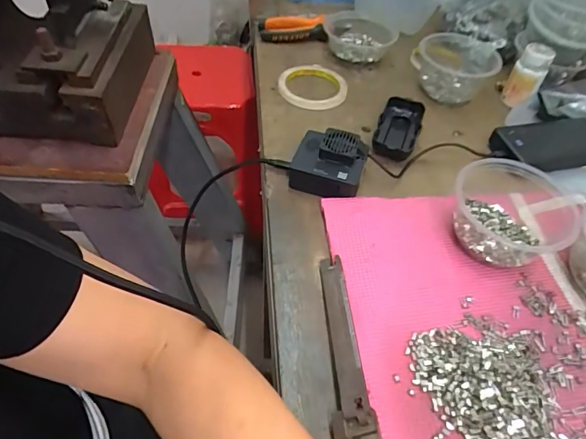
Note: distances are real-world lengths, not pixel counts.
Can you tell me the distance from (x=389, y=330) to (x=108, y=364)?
21.8 centimetres

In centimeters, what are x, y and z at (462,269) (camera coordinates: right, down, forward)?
(16.9, 5.0, 41.1)

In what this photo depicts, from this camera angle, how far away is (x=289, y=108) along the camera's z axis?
571 mm

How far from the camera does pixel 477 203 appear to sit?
1.448ft

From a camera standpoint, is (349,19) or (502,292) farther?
(349,19)

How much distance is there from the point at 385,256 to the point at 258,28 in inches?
17.43

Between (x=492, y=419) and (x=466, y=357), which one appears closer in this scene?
(x=492, y=419)

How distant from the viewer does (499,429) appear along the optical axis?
30.6 centimetres

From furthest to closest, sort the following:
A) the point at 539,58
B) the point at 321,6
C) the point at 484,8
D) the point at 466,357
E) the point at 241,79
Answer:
the point at 241,79
the point at 321,6
the point at 484,8
the point at 539,58
the point at 466,357

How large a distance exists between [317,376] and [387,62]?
49.6 cm

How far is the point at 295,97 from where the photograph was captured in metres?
0.57

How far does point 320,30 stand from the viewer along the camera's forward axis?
0.65m

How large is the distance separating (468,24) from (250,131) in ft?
1.78

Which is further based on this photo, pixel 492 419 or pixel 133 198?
pixel 133 198

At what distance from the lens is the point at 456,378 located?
0.33 metres

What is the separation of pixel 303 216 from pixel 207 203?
645 mm

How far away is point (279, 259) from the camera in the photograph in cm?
42.3

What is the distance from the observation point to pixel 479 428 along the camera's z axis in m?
0.31

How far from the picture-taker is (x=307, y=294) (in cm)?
39.5

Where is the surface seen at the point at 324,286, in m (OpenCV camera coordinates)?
(0.030, 0.062, 0.386)

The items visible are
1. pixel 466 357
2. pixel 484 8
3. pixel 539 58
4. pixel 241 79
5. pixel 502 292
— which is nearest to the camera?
pixel 466 357

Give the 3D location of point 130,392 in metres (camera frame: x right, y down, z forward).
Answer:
(-0.109, 0.116, 0.291)

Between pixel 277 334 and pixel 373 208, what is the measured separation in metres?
0.17
